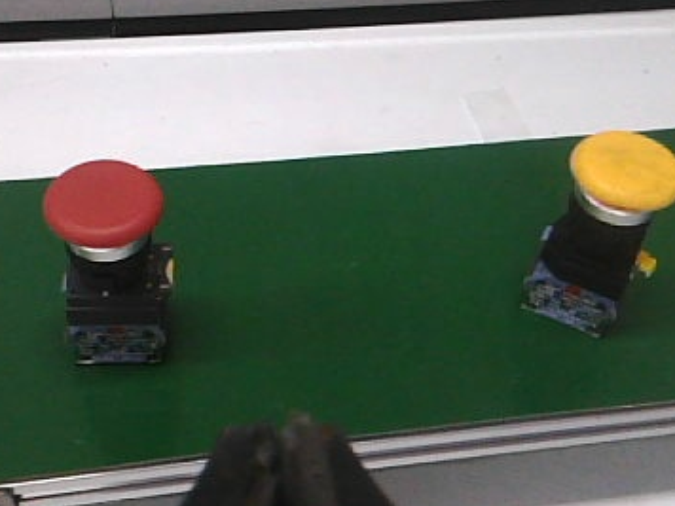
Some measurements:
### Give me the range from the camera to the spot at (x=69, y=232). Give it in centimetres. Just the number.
29.3

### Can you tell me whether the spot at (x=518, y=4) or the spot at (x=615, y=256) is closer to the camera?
spot at (x=615, y=256)

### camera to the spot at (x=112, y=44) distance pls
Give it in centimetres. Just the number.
58.8

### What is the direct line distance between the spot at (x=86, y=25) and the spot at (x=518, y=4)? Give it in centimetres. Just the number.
28.9

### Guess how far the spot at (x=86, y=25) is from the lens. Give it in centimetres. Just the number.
59.3

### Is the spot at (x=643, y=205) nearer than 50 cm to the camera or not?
Yes.

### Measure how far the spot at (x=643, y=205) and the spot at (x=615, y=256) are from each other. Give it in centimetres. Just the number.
2.6

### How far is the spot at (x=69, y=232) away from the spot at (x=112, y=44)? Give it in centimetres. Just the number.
32.5

